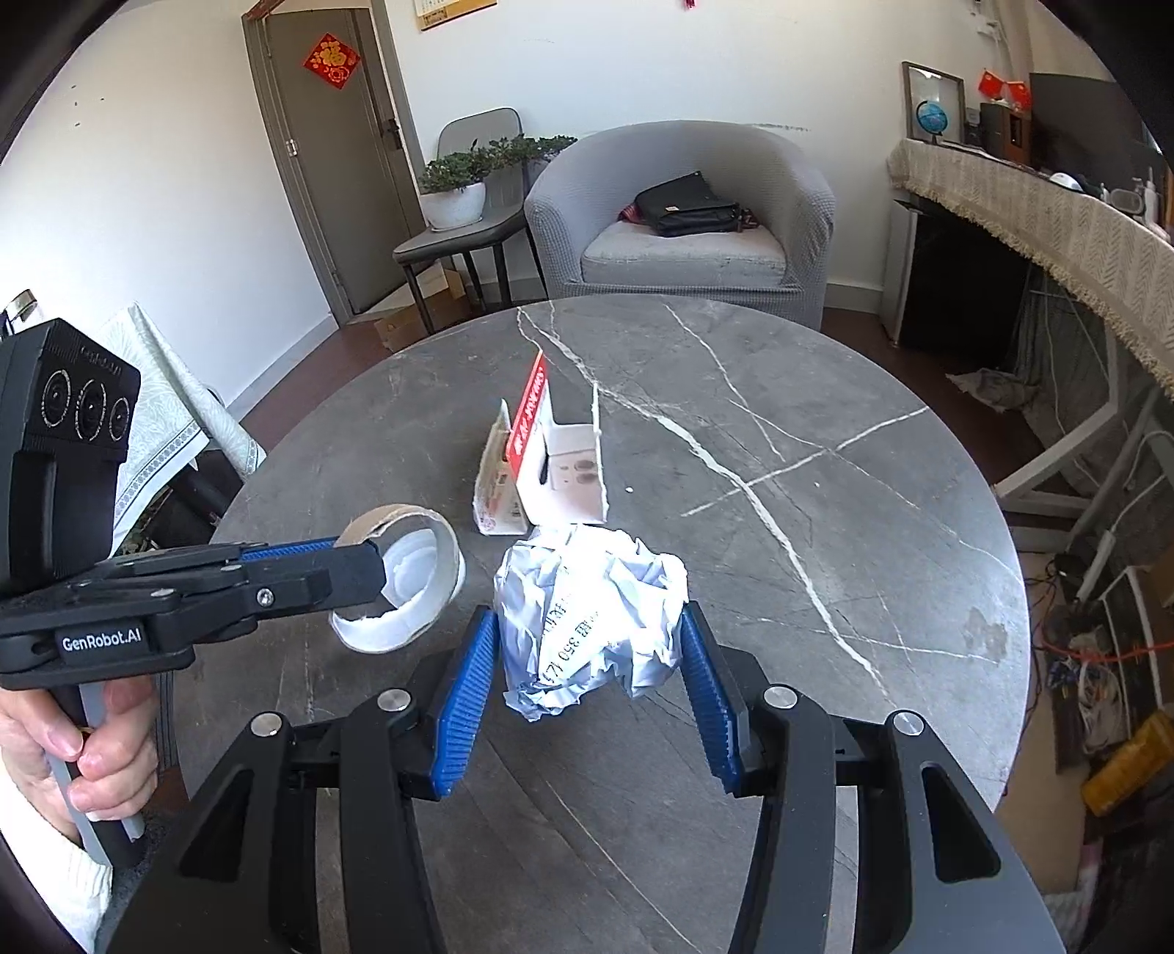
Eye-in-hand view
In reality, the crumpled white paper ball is 4.6 cm wide.
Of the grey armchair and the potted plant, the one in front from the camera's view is the grey armchair.
